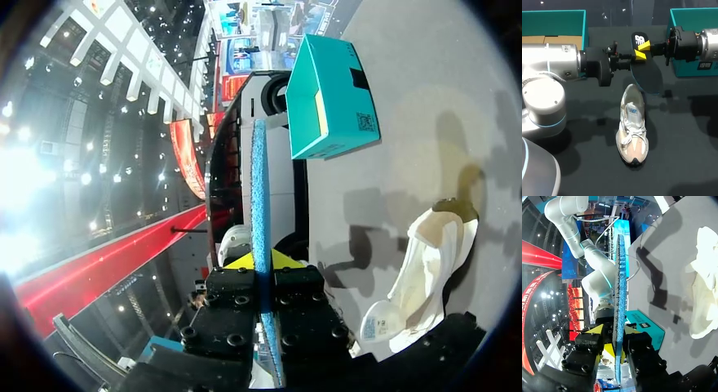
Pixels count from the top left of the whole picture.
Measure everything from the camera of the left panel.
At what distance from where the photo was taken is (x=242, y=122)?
260.5 cm

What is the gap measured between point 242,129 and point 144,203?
432.1cm

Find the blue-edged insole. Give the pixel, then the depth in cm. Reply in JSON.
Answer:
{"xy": [260, 187], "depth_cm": 8.8}

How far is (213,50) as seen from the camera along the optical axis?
5.672m

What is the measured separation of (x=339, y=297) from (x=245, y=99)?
112.54 inches

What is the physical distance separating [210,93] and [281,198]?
18.606 feet

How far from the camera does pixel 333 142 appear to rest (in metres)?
0.373

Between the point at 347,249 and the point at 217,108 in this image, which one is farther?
the point at 217,108

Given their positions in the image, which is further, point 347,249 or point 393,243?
point 347,249

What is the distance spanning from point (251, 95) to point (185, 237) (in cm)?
509.7

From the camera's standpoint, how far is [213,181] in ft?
8.794

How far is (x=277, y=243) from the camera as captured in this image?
2.736m

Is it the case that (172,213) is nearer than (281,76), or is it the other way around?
(281,76)

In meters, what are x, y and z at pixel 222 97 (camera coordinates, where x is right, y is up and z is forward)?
(-1.553, 3.371, 5.701)

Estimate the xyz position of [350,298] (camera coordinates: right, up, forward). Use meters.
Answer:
(0.287, -0.370, 0.442)

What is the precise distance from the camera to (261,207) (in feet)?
0.288

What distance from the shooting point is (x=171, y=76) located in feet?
16.529

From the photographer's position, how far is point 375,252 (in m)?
0.350
